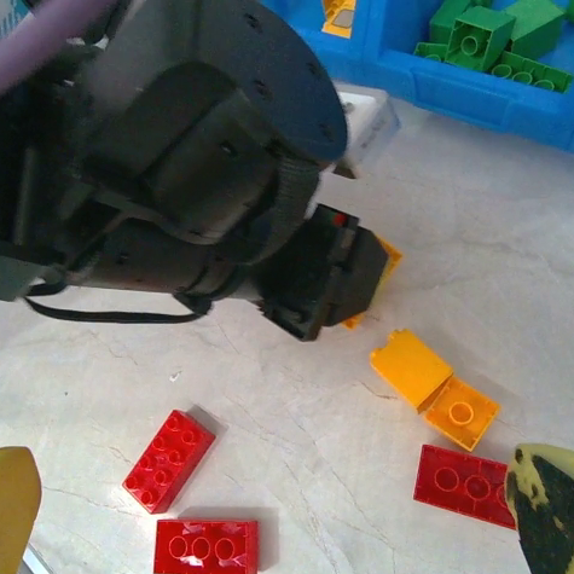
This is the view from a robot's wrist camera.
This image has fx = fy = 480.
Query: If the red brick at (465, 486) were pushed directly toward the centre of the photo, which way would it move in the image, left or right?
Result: left
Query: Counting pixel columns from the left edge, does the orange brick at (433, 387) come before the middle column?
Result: no
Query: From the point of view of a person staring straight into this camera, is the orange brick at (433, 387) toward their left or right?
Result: left
